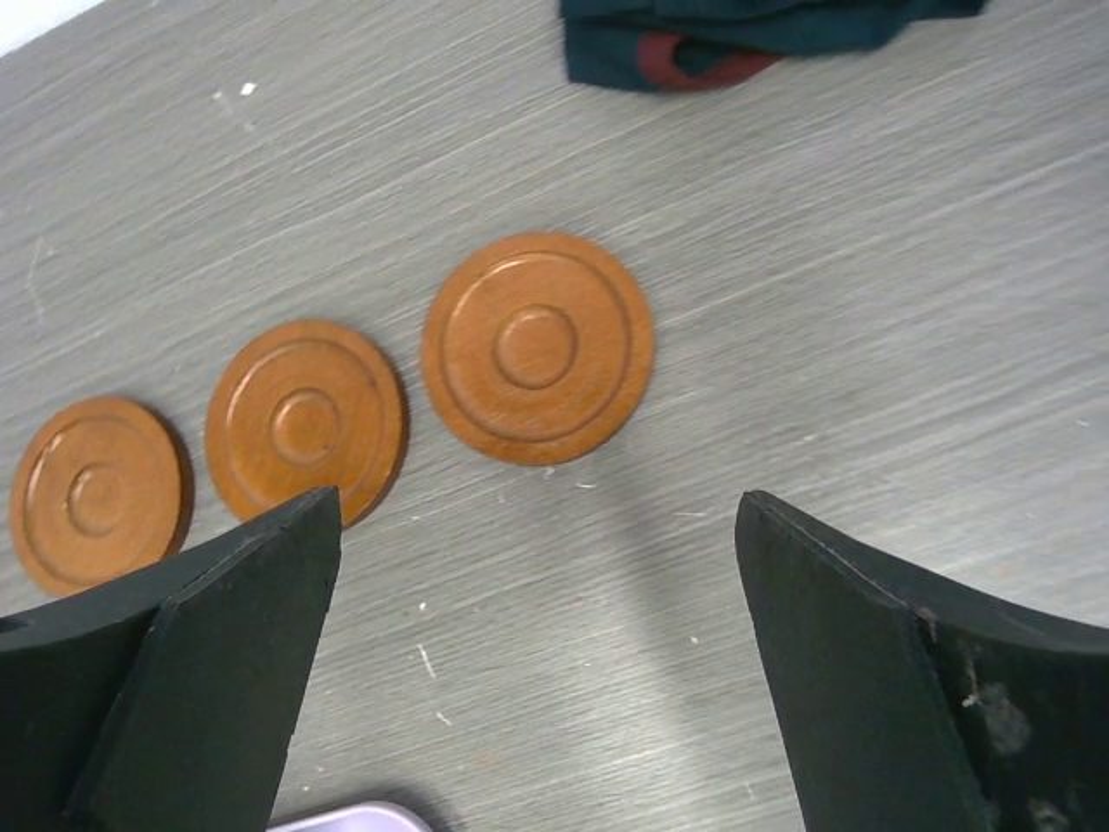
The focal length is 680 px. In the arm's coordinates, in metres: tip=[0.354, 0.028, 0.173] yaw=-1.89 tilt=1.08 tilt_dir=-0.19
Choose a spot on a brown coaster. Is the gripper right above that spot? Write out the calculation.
Brown coaster: pixel (538, 330)
Spot straight below the gripper: (626, 530)
Gap right in the picture ≈ -0.036 m
Gap up in the picture ≈ 0.091 m
Picture right, in the arm's axes = (cos(yaw), sin(yaw)) = (cos(-1.89), sin(-1.89)) = (-0.314, -0.949)
Picture up, in the arm's axes = (-sin(yaw), cos(yaw)) = (0.949, -0.314)
Move = gap right * picture right + gap up * picture up = -0.036 * (-0.314, -0.949) + 0.091 * (0.949, -0.314) = (0.098, 0.006) m
Goal = tip + move = (0.354, 0.028) + (0.098, 0.006) = (0.452, 0.034) m
Distance to move = sqrt(0.098^2 + 0.006^2) = 0.098 m
Lined up (within 0.02 m)? 0.098 >= 0.02, so no
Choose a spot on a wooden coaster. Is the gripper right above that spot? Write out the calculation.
Wooden coaster: pixel (101, 489)
Spot straight below the gripper: (626, 530)
Gap right in the picture ≈ -0.278 m
Gap up in the picture ≈ 0.023 m
Picture right, in the arm's axes = (cos(yaw), sin(yaw)) = (cos(-1.89), sin(-1.89)) = (-0.314, -0.949)
Picture up, in the arm's axes = (-sin(yaw), cos(yaw)) = (0.949, -0.314)
Move = gap right * picture right + gap up * picture up = -0.278 * (-0.314, -0.949) + 0.023 * (0.949, -0.314) = (0.109, 0.257) m
Goal = tip + move = (0.354, 0.028) + (0.109, 0.257) = (0.463, 0.285) m
Distance to move = sqrt(0.109^2 + 0.257^2) = 0.279 m
Lined up (within 0.02 m)? 0.279 >= 0.02, so no
